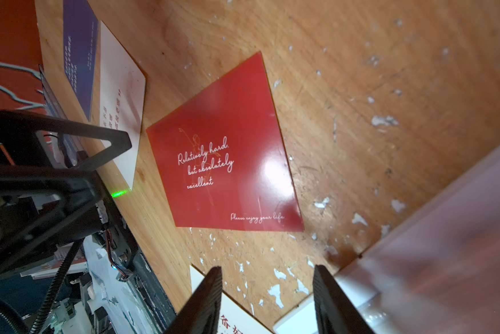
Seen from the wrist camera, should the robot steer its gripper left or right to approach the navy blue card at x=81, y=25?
left

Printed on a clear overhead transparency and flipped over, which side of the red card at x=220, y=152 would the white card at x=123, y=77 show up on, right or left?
right

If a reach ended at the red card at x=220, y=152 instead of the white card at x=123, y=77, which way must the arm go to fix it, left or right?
left

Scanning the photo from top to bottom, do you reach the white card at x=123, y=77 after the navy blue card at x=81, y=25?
yes

